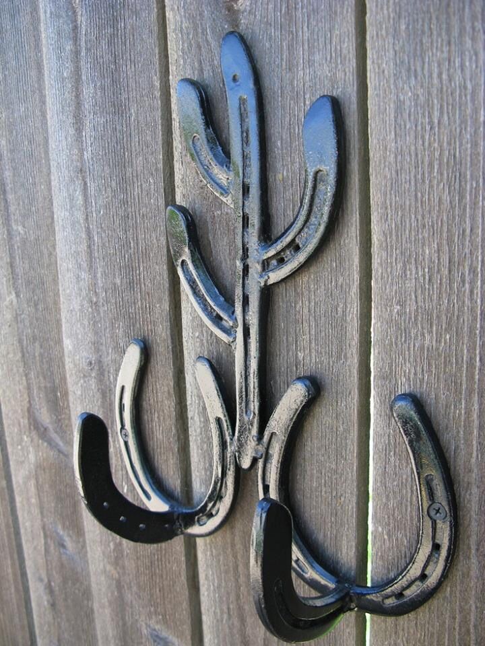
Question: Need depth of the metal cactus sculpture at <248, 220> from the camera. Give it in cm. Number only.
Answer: 59.7

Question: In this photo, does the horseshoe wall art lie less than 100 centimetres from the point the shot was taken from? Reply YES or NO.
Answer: YES

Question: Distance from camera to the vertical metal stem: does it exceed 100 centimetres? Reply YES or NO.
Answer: NO

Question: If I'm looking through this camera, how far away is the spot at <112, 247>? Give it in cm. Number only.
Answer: 70.1

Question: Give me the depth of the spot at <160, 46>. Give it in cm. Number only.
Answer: 64.0

